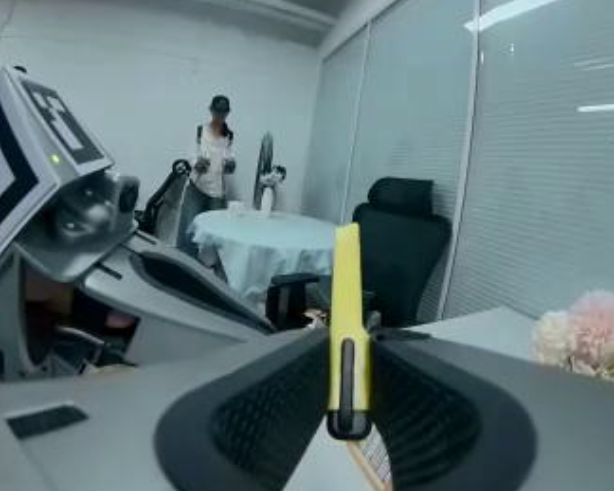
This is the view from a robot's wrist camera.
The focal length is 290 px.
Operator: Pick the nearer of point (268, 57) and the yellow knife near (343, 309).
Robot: the yellow knife near (343, 309)
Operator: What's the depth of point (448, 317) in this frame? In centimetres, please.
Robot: 114.5 cm
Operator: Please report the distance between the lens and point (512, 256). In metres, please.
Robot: 0.846 m
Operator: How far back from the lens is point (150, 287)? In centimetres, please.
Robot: 13.5 cm
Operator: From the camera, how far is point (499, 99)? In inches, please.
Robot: 32.9 in
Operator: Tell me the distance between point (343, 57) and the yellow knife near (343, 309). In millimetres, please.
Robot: 2738 mm
